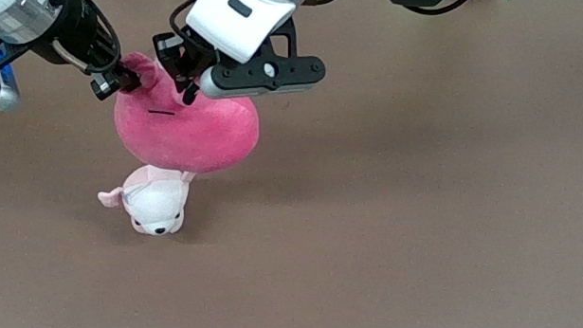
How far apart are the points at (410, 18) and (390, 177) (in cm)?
35.2
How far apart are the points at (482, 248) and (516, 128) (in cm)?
25.1
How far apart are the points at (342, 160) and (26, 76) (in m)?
0.64
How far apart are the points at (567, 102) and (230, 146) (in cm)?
77.2
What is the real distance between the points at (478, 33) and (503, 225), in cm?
40.0
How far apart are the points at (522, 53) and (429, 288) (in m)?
0.52
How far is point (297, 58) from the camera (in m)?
0.57
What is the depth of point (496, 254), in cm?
108.5
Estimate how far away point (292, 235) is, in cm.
110.4
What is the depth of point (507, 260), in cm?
108.4
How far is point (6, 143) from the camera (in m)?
1.18
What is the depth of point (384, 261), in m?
1.08
